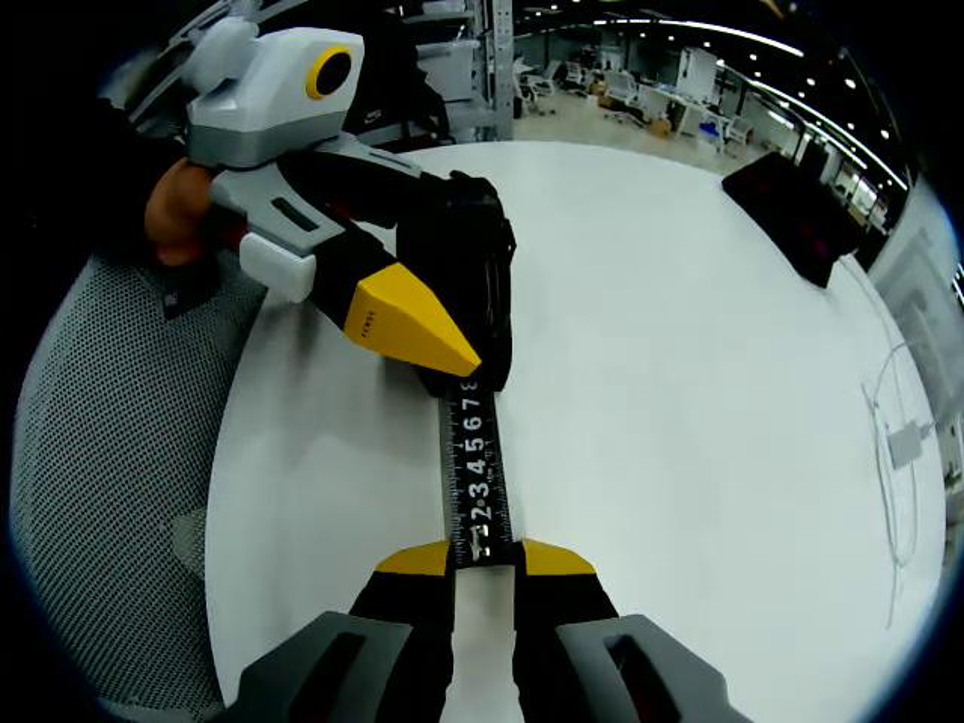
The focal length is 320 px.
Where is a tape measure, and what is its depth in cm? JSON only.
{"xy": [476, 500], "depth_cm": 11.2}
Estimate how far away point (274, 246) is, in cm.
8.9
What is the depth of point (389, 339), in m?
0.110
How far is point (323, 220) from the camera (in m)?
0.102
